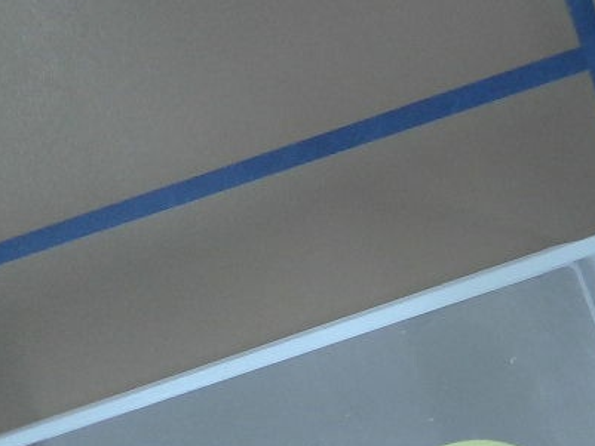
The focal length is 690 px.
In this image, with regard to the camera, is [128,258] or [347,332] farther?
[128,258]

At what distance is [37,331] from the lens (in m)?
0.319

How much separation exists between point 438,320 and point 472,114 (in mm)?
86

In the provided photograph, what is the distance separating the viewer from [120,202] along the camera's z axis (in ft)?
1.017

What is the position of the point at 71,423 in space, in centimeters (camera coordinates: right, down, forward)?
(-6.6, 5.9, 20.5)

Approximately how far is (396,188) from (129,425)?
158mm

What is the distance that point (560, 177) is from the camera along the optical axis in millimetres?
273

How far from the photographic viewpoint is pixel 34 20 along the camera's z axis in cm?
31.7

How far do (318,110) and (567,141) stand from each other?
0.335 feet

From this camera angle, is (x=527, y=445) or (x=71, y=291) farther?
(x=71, y=291)

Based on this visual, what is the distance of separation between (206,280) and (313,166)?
68mm

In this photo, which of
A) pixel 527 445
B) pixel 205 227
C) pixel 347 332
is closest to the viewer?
pixel 347 332

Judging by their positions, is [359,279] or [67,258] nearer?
[359,279]

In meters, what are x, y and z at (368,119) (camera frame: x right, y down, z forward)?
(0.030, -0.043, 0.288)

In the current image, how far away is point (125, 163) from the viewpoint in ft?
1.015

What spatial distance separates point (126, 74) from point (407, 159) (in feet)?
0.422

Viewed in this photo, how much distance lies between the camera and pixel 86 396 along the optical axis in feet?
1.032

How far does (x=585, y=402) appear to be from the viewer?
0.889 feet

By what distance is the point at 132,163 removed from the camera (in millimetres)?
309

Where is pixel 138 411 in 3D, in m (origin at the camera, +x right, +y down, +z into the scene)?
(-0.071, 0.084, 0.309)

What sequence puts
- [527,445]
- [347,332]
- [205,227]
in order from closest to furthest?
1. [347,332]
2. [527,445]
3. [205,227]

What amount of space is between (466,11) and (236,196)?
4.81 inches

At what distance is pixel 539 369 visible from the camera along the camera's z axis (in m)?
0.274
